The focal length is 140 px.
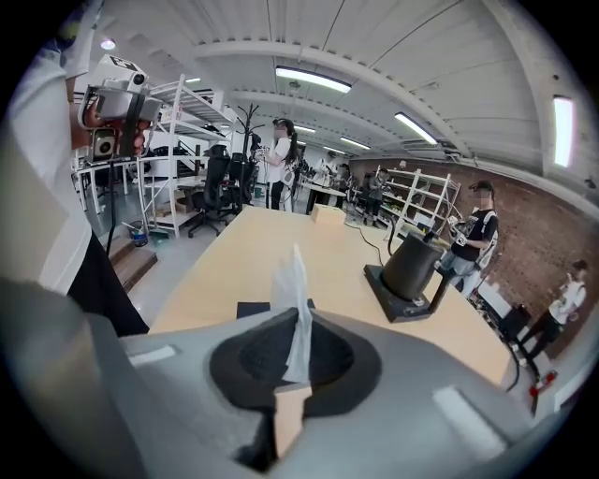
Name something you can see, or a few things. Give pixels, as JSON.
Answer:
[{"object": "thin white tissue", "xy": [293, 297]}]

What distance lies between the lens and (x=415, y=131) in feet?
8.050

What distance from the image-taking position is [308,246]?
51.4cm

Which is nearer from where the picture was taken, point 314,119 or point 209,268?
point 209,268

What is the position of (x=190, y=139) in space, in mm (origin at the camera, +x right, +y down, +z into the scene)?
(-4272, -3834, 4004)

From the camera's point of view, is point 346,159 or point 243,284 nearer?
point 243,284

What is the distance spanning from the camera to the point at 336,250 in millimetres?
532

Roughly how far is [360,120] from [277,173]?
3.415 m

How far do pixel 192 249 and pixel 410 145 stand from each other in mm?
5511

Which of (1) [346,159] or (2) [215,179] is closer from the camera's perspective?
(2) [215,179]

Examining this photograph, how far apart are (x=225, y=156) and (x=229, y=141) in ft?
5.460

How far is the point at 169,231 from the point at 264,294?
85.84 inches

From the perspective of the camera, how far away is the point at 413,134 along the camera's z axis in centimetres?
263.1

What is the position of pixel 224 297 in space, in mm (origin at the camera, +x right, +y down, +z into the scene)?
(-154, 121, 253)

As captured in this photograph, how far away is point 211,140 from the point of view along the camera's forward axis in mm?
2429

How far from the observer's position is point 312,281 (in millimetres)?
356

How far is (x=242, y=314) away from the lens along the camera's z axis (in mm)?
166

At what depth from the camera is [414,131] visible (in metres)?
2.477
